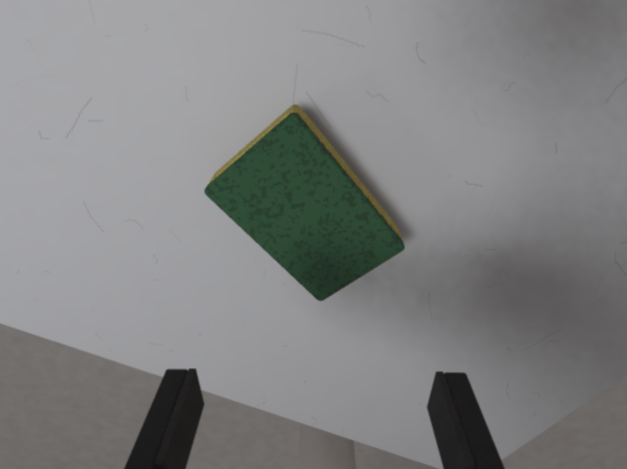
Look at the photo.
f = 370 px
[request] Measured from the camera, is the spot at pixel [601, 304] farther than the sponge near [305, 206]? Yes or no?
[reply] yes
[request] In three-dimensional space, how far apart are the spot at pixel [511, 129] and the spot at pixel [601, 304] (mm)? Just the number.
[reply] 157
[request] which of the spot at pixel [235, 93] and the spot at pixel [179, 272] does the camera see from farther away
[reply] spot at pixel [179, 272]
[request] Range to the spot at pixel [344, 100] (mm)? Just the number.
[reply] 197
